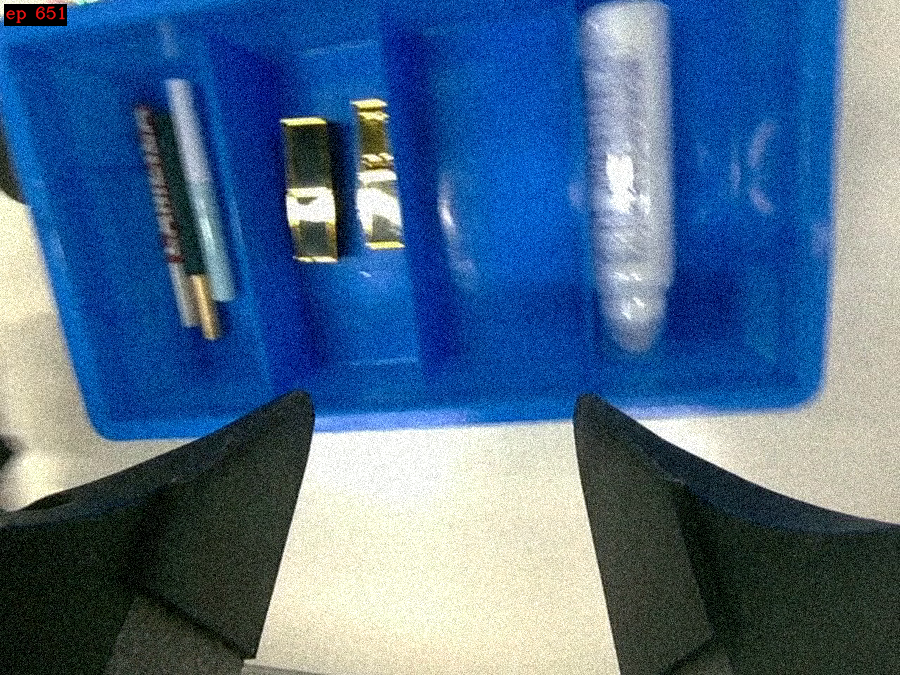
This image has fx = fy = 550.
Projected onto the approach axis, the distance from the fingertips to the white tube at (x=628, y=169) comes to 14 cm.
